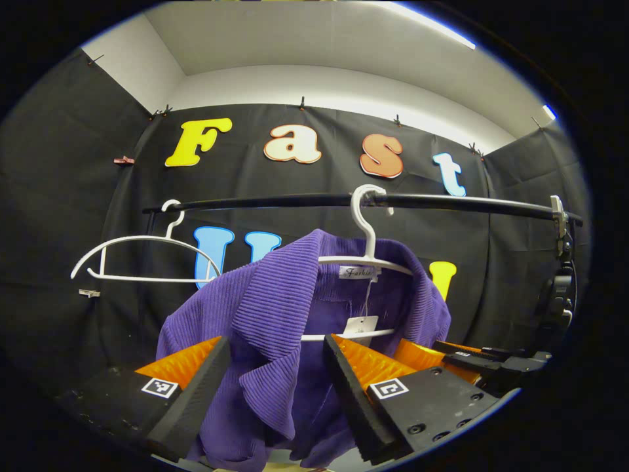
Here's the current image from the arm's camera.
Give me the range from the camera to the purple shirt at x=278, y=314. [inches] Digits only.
6.1

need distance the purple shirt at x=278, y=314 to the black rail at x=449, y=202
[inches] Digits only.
8.2

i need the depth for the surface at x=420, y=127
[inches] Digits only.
38.9

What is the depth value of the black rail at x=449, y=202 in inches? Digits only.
7.4

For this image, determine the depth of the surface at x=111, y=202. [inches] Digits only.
25.3

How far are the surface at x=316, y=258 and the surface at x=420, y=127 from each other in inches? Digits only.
50.6

